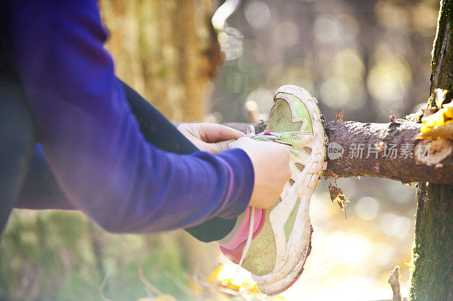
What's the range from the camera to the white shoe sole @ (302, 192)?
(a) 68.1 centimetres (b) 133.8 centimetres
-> a
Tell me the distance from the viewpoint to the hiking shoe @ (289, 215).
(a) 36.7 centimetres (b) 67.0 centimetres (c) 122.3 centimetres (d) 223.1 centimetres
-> b
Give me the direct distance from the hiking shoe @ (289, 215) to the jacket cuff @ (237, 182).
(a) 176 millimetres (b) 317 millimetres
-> a
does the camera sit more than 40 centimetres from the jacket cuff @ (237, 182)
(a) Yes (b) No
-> a
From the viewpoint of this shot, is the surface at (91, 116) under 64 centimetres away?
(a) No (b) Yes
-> b
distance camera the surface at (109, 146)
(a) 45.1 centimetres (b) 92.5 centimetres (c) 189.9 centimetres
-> a
